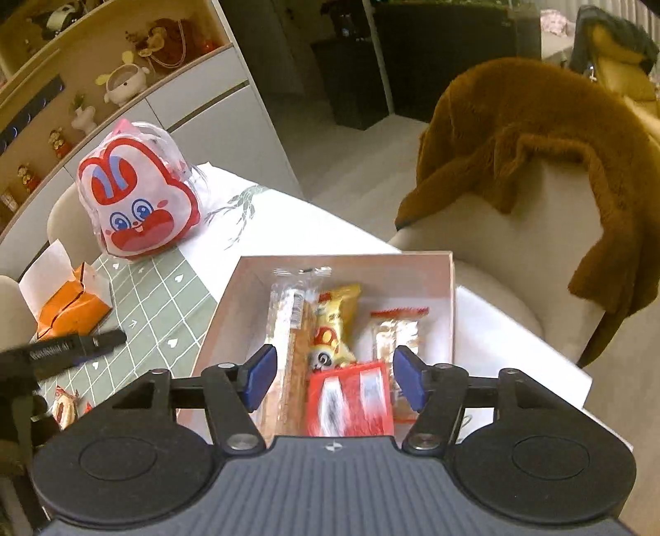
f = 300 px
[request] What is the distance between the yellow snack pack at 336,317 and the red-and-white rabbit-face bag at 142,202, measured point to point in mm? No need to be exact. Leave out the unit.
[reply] 351
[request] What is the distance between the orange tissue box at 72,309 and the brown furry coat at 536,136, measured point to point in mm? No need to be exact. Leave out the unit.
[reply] 793
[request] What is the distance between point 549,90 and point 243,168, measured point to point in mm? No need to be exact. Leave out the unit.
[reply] 1288
